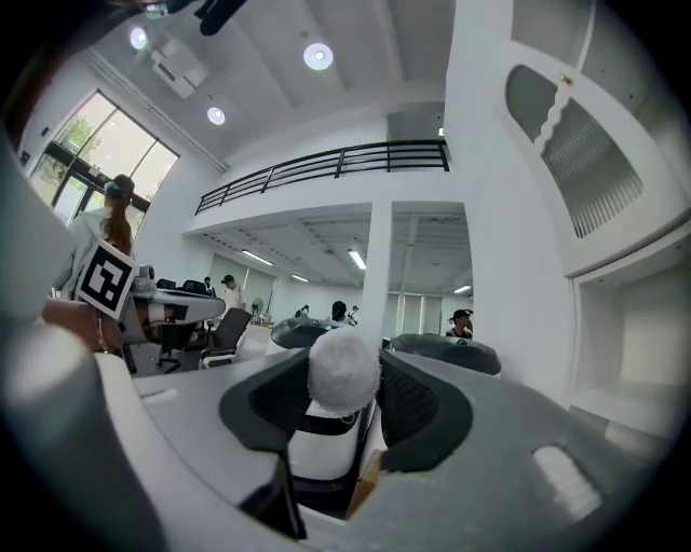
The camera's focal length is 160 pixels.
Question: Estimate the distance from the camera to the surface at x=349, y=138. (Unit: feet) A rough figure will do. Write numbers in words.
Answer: Eight feet

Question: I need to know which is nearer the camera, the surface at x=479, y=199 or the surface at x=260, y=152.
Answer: The surface at x=479, y=199

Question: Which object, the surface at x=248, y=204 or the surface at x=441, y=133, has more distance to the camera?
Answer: The surface at x=441, y=133

